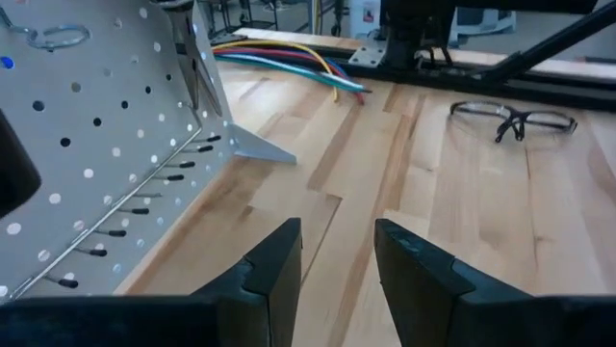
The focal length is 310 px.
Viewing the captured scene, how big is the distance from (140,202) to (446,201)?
0.924 ft

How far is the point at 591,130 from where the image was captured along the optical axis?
396 millimetres

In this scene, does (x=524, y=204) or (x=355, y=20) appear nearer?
(x=524, y=204)

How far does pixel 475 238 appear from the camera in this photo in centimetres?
27.9

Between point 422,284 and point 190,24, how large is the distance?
10.25 inches

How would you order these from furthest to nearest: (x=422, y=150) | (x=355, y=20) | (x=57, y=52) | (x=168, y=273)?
(x=355, y=20), (x=422, y=150), (x=168, y=273), (x=57, y=52)

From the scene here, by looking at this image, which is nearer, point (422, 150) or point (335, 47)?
point (422, 150)

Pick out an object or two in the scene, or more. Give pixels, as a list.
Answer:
- glasses (509,118)

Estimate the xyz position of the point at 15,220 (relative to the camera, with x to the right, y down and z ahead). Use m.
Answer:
(-0.167, 0.025, 0.174)

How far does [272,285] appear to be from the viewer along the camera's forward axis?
0.062 m

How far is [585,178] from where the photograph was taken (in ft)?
1.083

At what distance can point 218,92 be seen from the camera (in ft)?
1.039

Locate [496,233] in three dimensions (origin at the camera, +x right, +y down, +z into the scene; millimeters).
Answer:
(169, 52, 282)

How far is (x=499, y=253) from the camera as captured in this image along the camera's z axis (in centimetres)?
26.6

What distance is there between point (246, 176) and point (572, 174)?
0.357 m

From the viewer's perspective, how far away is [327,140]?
1.314ft

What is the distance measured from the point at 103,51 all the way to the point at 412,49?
0.427 meters

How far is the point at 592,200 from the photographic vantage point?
1.005 feet
